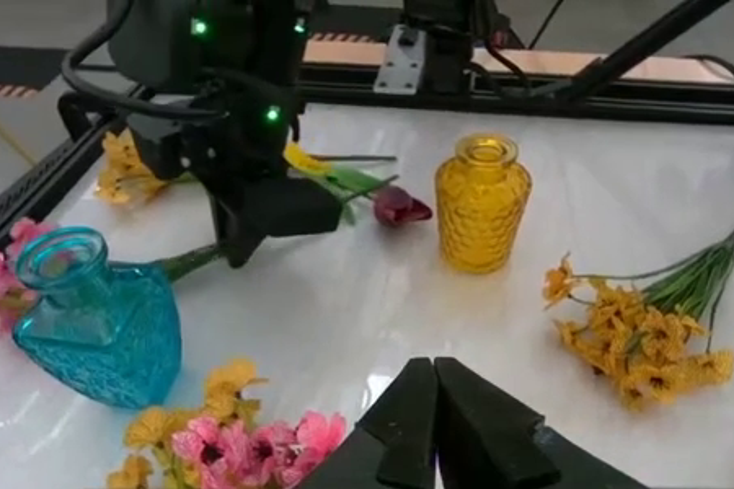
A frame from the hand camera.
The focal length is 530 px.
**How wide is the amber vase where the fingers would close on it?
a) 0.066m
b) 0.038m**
a) 0.066m

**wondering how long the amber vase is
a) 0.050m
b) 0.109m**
b) 0.109m

